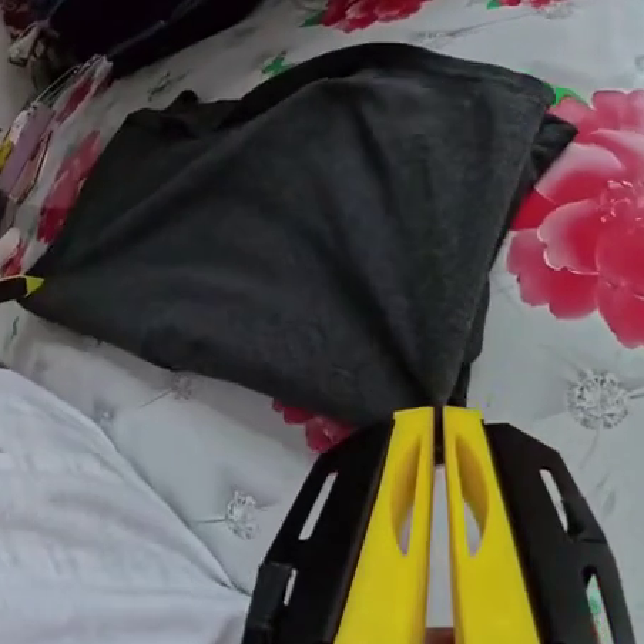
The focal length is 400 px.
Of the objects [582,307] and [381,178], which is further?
[381,178]

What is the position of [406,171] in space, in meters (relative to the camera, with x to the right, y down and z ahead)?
(0.049, -0.096, 0.244)

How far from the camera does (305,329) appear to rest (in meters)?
0.241

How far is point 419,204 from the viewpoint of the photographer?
9.18 inches

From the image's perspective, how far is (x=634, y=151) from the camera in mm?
198

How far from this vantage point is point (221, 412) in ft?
0.921

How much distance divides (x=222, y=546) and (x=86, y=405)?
218 mm

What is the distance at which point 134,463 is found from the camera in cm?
31.3

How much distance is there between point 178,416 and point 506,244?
0.261 metres

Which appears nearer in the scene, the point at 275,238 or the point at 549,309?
the point at 549,309

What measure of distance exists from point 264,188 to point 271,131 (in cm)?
5.0

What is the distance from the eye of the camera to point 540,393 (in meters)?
0.185

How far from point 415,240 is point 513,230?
2.37 inches

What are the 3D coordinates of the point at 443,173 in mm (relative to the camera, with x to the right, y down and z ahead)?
(69, -94, 234)

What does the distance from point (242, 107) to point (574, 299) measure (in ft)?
1.083

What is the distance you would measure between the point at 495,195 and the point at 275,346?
0.511ft

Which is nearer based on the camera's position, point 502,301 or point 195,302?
point 502,301

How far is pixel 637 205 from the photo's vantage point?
187mm

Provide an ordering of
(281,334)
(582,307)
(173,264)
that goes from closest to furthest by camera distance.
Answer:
(582,307) < (281,334) < (173,264)

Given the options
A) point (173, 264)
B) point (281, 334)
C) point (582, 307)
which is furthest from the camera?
point (173, 264)

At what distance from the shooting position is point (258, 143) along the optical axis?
307mm

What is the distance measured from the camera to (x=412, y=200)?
0.237 meters

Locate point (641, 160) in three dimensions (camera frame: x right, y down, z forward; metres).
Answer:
(0.190, -0.117, 0.194)
